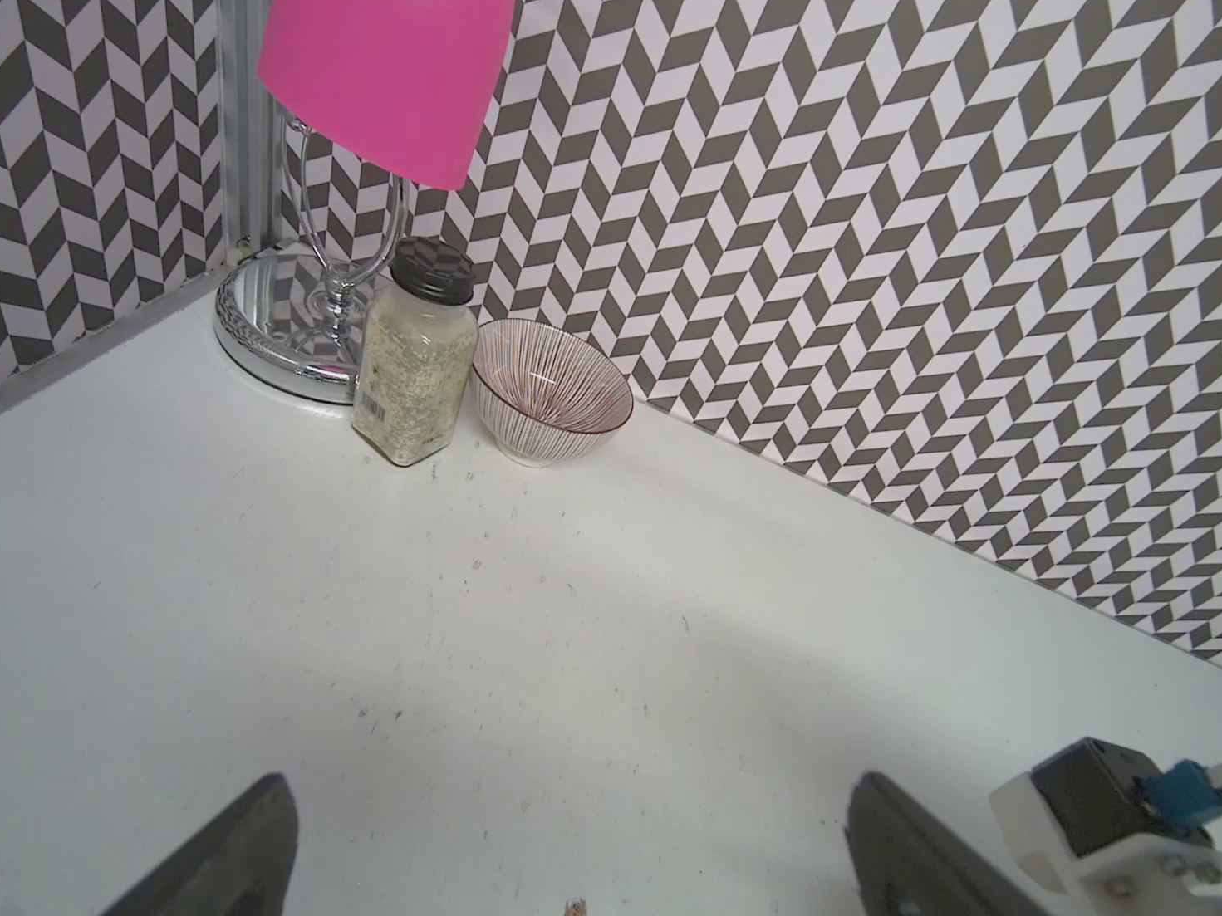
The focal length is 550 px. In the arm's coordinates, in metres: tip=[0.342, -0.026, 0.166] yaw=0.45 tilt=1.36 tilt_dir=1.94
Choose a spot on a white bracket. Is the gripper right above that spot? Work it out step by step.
White bracket: pixel (1116, 854)
Going straight down, the gripper lands: below the image
Gap right in the image ≈ 0.196 m
Gap up in the image ≈ 0.023 m
Image right, in the arm's axes = (cos(yaw), sin(yaw)) = (cos(0.45), sin(0.45)) = (0.900, 0.435)
Image up, in the arm's axes = (-sin(yaw), cos(yaw)) = (-0.435, 0.900)
Move = gap right × image right + gap up × image up = 0.196 × (0.900, 0.435) + 0.023 × (-0.435, 0.900) = (0.166, 0.106) m
New position = tip + move = (0.342, -0.026) + (0.166, 0.106) = (0.508, 0.080) m
Distance to move = √(0.166² + 0.106²) = 0.197 m
Lined up (within 0.02 m)? 0.197 ≥ 0.02, so no
